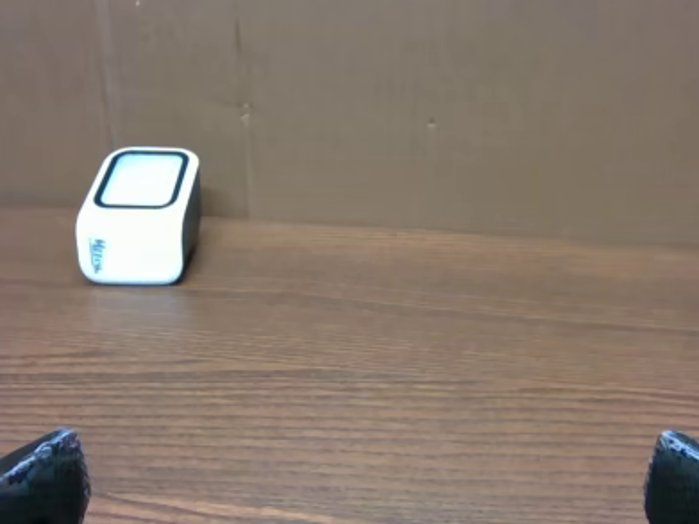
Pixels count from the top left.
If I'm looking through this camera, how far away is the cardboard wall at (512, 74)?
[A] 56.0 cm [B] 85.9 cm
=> A
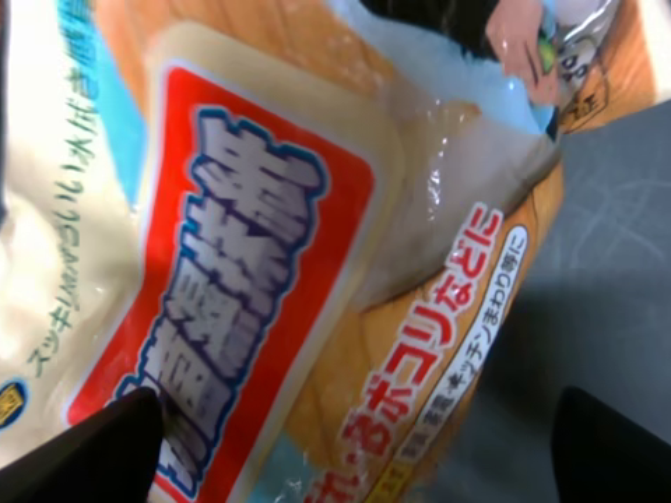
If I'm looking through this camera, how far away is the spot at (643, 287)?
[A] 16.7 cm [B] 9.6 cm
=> B
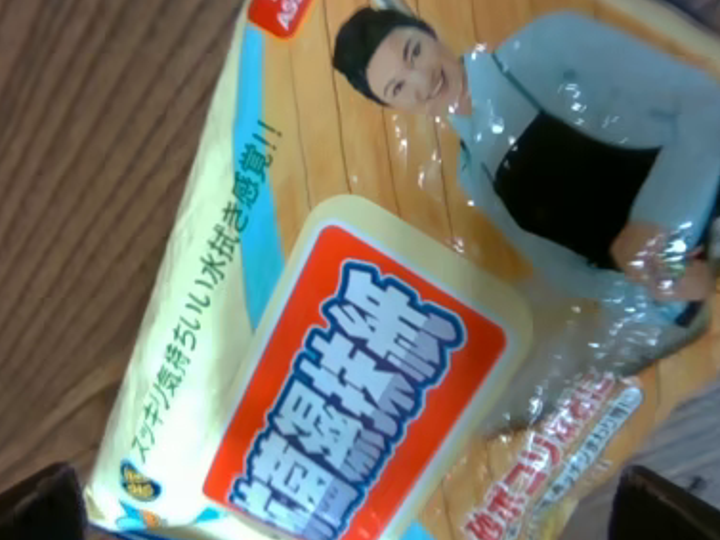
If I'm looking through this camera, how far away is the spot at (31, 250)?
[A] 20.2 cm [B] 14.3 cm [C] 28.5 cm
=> A
